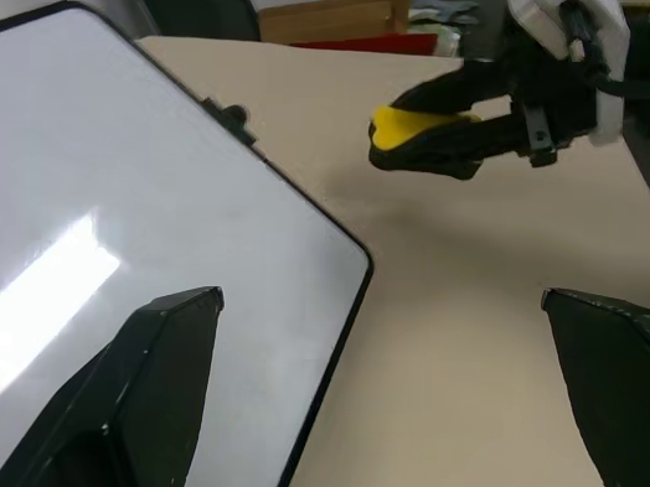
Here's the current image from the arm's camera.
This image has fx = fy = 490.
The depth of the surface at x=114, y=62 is 22.9 cm.
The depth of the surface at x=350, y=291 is 25.6 cm.
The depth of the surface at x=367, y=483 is 19.6 cm.
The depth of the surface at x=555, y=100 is 22.4 cm.
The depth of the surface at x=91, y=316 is 16.9 cm.
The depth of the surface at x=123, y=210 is 19.7 cm.
